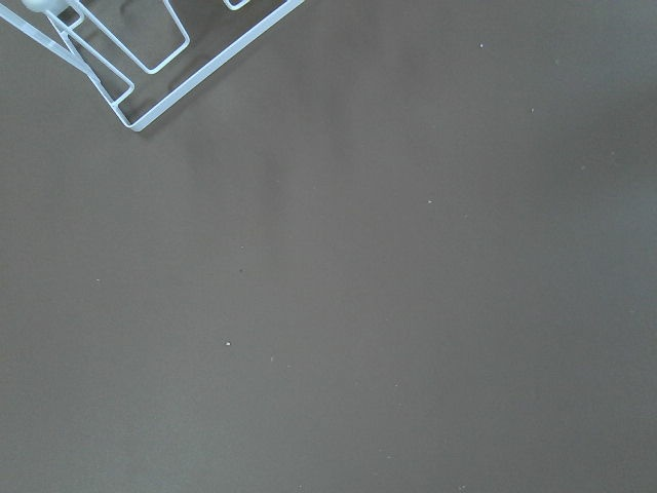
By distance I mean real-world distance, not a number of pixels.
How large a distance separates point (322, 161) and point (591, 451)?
0.311 metres

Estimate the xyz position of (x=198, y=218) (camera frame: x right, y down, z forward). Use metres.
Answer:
(-0.109, -0.026, 0.400)

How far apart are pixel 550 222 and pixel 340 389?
0.702 ft

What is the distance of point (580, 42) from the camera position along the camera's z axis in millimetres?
378

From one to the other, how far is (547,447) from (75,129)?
0.469 m

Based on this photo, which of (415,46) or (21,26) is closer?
(21,26)

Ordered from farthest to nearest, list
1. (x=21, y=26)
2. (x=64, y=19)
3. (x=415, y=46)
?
(x=64, y=19) → (x=415, y=46) → (x=21, y=26)

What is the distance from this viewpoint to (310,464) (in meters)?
0.388

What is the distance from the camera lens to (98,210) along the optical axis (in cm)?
40.7

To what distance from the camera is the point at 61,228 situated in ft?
1.344

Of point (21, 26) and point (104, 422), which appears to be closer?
point (21, 26)

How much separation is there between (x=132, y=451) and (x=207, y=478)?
0.222 feet

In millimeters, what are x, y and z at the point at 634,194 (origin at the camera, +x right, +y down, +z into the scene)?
(239, -43, 372)

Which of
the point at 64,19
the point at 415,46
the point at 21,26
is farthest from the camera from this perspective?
the point at 64,19

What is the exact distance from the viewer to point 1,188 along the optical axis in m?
0.415

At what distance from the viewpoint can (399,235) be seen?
1.266ft

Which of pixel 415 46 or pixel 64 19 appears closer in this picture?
pixel 415 46

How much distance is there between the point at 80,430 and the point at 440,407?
0.302 m

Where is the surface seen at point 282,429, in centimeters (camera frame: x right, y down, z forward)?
(-3.8, 14.8, 39.0)

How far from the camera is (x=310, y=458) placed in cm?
38.8

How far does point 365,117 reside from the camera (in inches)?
15.36

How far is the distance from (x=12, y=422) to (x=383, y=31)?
0.457m

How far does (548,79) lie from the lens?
14.92 inches
